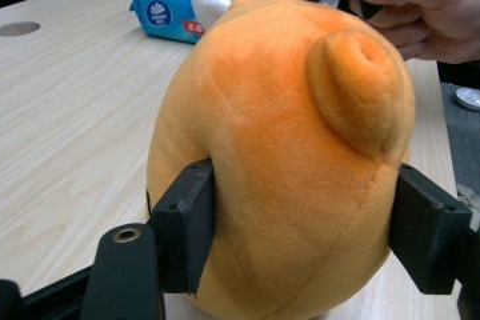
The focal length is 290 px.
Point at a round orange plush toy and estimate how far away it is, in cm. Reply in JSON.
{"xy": [288, 166], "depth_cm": 7.6}
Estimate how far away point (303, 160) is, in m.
0.075
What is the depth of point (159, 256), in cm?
6.3
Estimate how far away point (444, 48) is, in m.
0.221
